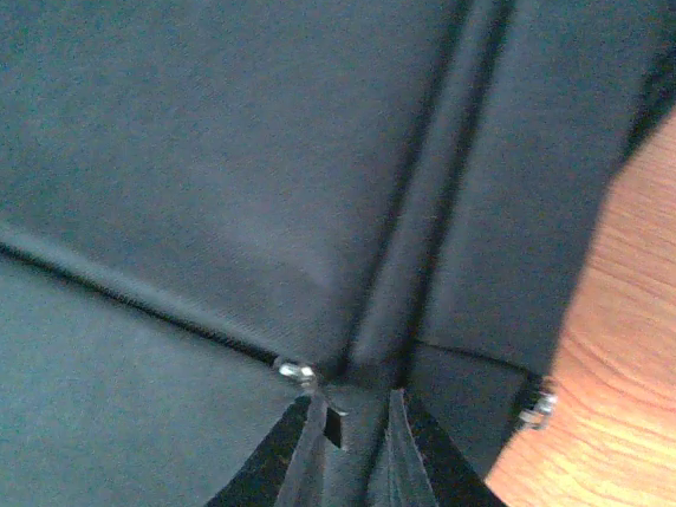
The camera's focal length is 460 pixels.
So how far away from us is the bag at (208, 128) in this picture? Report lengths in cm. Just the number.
13.3
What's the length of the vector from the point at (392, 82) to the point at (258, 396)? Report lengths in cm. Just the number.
9.2
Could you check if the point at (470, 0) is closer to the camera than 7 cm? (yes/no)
No.
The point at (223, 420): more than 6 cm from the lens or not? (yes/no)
Yes.
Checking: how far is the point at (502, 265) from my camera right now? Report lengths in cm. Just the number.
11.5
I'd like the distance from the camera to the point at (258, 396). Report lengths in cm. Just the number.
12.5
